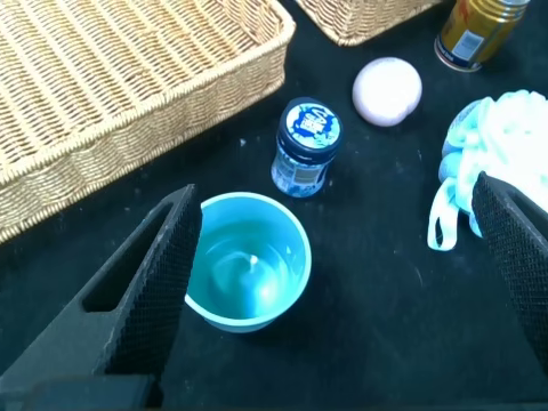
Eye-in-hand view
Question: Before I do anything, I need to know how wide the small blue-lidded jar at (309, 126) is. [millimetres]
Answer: Looks like 44 millimetres.

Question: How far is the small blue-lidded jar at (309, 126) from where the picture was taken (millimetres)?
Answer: 272 millimetres.

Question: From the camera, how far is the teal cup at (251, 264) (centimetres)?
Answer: Maybe 29.6 centimetres.

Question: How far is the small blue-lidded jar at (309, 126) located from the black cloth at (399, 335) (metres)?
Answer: Best guess: 0.181 metres.

